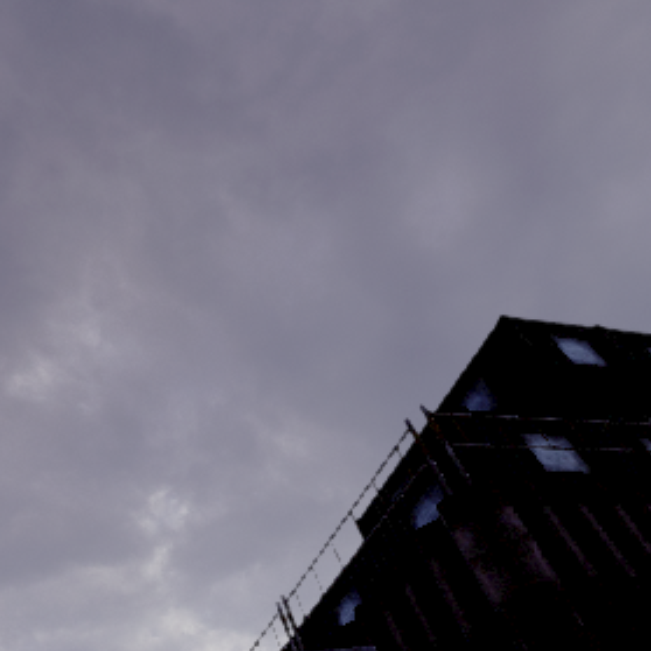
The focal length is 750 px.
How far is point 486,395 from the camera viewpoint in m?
14.7

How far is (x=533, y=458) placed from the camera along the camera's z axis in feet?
36.9

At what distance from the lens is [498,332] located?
14.7 metres

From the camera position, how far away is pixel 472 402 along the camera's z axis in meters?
15.0

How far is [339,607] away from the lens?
13450 millimetres
